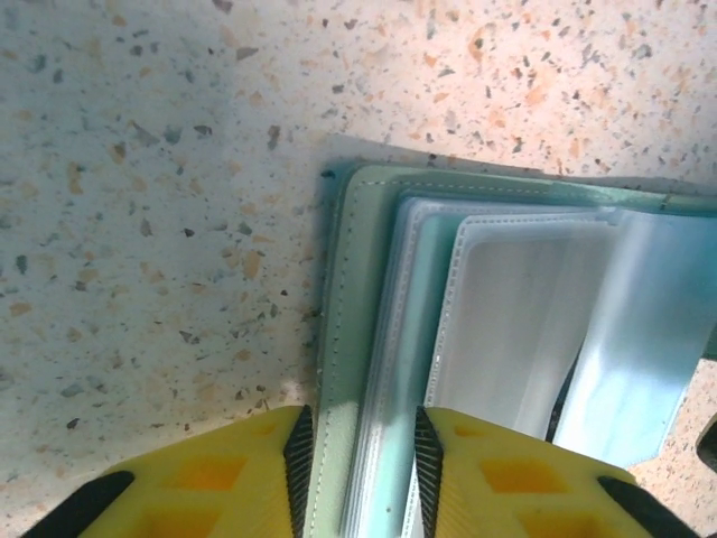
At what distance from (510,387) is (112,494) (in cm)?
9.2

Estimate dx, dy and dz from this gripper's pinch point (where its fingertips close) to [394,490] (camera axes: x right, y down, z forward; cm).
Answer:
(0.8, 1.9, 1.1)

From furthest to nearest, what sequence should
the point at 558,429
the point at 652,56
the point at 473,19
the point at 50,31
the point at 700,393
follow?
the point at 700,393
the point at 558,429
the point at 652,56
the point at 473,19
the point at 50,31

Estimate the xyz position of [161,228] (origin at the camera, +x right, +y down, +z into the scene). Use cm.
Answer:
(-3.5, -0.7, 7.6)

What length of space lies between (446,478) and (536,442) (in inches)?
0.70

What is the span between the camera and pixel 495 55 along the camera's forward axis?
0.093m

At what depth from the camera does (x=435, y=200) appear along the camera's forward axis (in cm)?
8.8

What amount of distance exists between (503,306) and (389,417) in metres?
0.037

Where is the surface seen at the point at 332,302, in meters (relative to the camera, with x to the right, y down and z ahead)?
(-0.005, 0.007, 0.089)

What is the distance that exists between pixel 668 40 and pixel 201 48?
11.8 centimetres

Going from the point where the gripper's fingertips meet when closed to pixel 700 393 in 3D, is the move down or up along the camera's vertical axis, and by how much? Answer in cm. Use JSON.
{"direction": "down", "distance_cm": 2.2}

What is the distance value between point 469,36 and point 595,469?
82 mm

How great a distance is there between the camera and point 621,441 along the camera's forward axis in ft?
0.501

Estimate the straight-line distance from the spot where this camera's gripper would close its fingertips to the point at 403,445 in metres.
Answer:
0.015

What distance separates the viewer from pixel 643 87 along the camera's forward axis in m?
0.115

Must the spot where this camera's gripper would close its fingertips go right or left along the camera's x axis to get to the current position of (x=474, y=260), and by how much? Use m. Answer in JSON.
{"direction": "right", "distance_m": 0.023}

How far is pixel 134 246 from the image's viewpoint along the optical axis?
0.247ft

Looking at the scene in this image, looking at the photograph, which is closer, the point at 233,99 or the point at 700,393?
the point at 233,99

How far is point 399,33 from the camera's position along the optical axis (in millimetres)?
83

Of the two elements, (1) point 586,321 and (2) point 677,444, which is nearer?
(1) point 586,321

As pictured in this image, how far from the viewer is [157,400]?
0.086m

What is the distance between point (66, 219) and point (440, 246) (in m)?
0.066

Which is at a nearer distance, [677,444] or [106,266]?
[106,266]

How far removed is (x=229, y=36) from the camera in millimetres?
71

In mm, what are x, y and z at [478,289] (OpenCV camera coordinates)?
(27, 5, 97)

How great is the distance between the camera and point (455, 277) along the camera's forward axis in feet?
0.299

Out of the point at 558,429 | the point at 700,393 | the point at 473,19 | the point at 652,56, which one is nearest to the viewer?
the point at 473,19
